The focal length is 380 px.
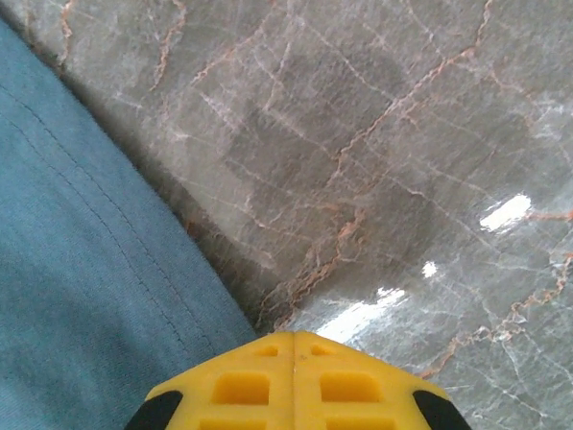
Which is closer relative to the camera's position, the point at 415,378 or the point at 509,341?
the point at 415,378

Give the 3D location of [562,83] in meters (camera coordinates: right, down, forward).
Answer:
(0.065, -0.031, 0.085)

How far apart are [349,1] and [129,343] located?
0.111 meters

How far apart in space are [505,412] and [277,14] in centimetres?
13.1

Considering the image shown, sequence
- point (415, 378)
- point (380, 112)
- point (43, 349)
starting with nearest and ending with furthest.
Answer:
point (415, 378) → point (380, 112) → point (43, 349)

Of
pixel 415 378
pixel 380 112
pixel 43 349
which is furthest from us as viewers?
pixel 43 349

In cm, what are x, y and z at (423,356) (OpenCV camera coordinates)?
(4.1, 4.2, 11.1)

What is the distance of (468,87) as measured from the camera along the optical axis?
0.088 m

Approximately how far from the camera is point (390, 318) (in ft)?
0.357

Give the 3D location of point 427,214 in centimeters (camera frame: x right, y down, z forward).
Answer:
(3.7, 0.0, 9.8)

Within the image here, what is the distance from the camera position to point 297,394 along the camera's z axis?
0.208 feet

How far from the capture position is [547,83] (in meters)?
0.085

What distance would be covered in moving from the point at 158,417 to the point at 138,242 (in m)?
0.057

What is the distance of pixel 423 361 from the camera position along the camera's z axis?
4.39 inches

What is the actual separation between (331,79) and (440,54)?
0.026 meters

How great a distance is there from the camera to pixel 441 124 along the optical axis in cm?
9.1

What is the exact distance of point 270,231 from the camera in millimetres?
106

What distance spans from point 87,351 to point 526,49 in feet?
0.478

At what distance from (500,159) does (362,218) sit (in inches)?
1.47

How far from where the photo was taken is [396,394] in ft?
0.205

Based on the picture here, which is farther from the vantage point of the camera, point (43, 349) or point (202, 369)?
point (43, 349)

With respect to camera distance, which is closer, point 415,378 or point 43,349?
point 415,378

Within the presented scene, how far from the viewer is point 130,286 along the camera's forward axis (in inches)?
4.28
